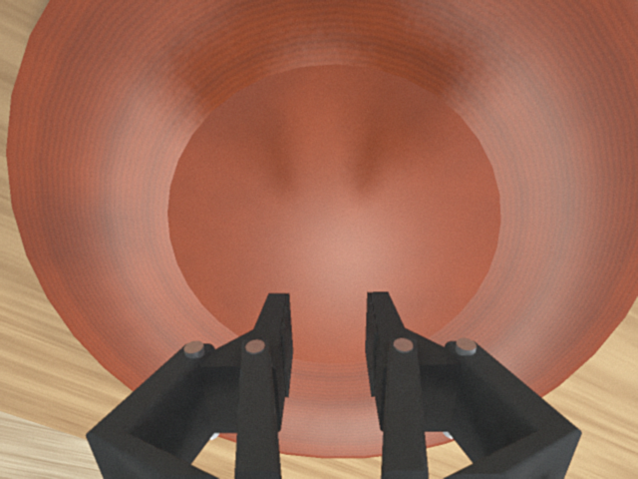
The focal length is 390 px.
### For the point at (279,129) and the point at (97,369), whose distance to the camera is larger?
point at (97,369)

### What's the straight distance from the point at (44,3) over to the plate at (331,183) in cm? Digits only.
12.2

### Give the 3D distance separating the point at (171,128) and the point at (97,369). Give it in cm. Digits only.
15.5

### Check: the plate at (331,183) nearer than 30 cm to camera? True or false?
True.

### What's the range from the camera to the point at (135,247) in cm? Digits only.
17.5

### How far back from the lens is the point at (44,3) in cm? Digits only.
14.0

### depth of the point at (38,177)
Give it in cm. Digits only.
15.0

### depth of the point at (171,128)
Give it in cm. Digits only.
15.2

